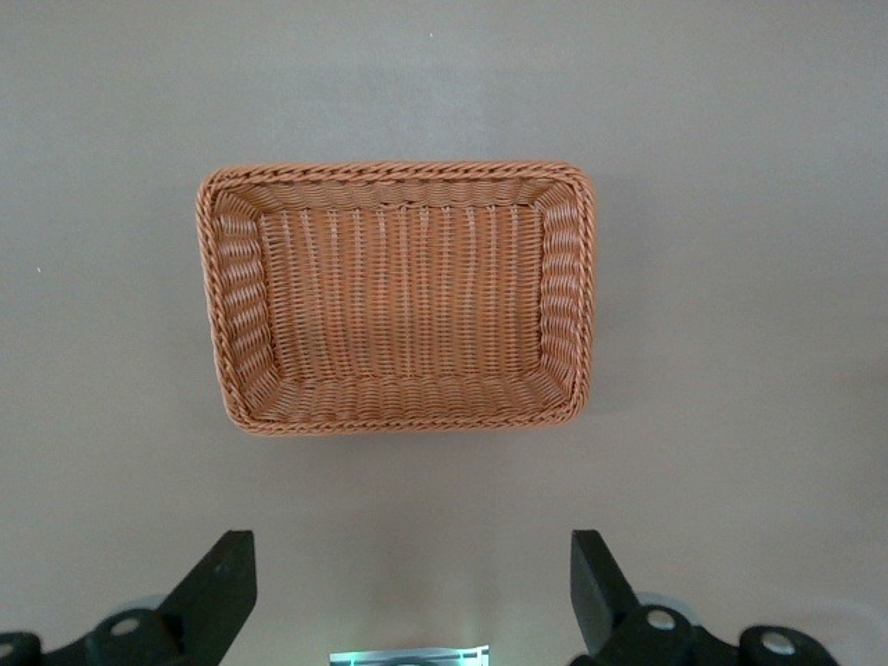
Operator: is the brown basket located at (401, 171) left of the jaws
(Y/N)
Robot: Y.
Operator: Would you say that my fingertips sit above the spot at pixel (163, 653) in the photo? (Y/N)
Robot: Y.
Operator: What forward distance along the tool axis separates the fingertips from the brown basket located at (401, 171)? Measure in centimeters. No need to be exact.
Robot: 30cm.
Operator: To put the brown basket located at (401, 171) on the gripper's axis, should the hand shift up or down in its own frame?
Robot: Up.
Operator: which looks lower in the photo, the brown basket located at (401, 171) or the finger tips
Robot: The finger tips.
